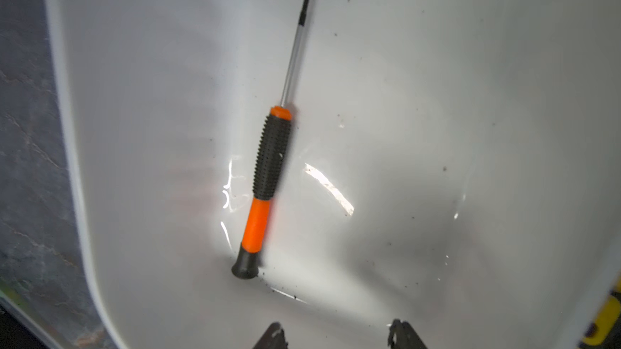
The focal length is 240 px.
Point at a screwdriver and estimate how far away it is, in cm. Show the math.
Position in the image: (277, 122)
Opposite edges: (262, 133), (288, 139)
Size in the image = sqrt((288 - 262)**2 + (139 - 133)**2) = 27 px
Real size ~ 1.3 cm
Depth = focal length * real size / size in the image = 240 * 1.3 / 27 = 11.6 cm
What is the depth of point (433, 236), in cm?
13.0
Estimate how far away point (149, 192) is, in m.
0.115
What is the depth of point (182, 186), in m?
0.128
